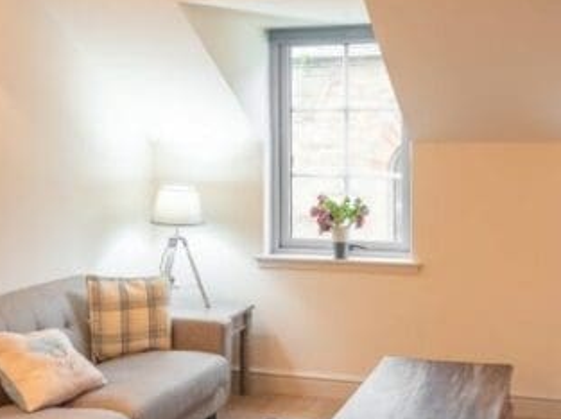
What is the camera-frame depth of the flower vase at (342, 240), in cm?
458.6
